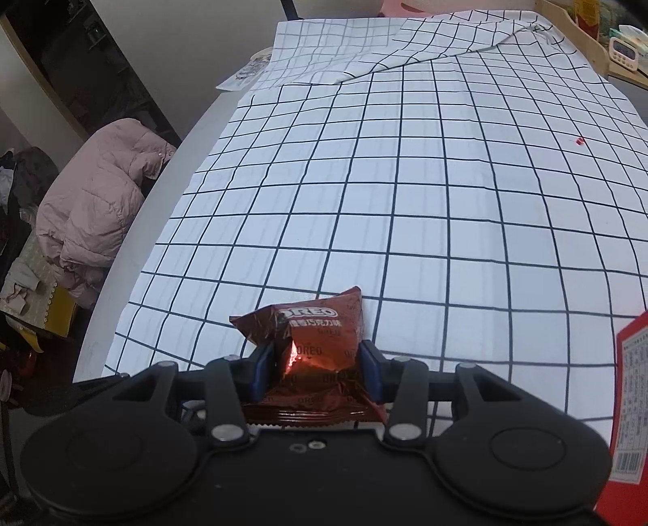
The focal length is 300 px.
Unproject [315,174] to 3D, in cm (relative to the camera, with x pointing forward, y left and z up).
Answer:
(30.1, 0.3, 10.4)

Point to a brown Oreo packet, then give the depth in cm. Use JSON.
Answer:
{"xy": [314, 350], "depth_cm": 12.3}

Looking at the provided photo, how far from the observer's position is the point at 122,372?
246 millimetres

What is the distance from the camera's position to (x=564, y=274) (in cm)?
17.6

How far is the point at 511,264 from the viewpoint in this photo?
196 mm

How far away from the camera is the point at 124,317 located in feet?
0.93

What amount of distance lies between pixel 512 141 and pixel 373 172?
166mm

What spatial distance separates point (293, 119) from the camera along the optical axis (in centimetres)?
37.6

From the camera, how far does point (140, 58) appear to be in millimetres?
699

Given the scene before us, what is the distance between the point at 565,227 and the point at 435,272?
133mm

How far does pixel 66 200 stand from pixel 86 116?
8.395ft

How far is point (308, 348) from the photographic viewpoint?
0.404 ft

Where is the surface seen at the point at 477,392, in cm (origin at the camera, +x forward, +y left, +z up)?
(7.0, -4.4, -3.2)

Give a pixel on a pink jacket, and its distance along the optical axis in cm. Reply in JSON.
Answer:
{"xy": [101, 194], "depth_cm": 65.6}

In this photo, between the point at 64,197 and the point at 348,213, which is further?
the point at 64,197

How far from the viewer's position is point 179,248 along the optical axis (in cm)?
30.7

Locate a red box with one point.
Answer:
(626,404)

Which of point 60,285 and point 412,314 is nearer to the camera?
point 412,314

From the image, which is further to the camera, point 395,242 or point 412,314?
point 395,242

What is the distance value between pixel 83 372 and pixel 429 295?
0.38 meters
